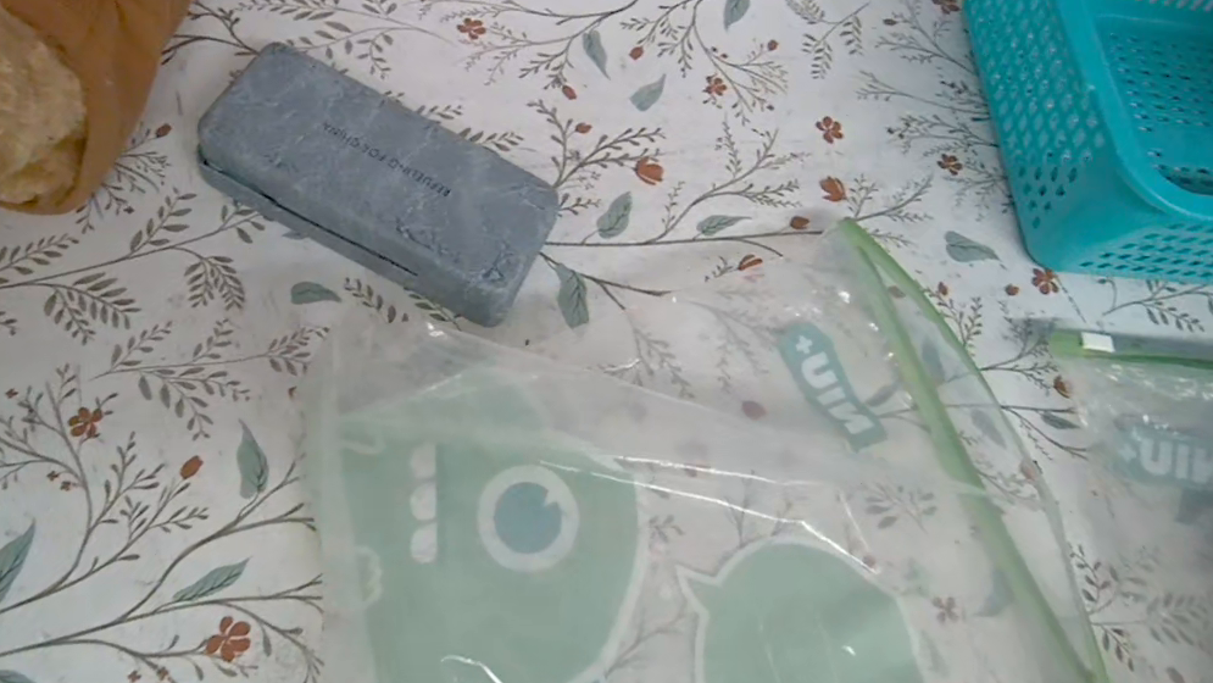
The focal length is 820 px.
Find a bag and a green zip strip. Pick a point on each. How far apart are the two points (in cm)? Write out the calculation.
Bag: pixel (657, 604), depth ≈ 34.6 cm
Green zip strip: pixel (885, 278), depth ≈ 43.2 cm
Gap across the image ≈ 18.7 cm
Depth gap = 43.2 − 34.6 = 8.6 cm
Total distance = √(gap across the image² + depth gap²) = √(18.7² + 8.6²) = 20.6 cm
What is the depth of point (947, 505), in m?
0.38
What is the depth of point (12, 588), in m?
0.31
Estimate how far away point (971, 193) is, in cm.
46.5
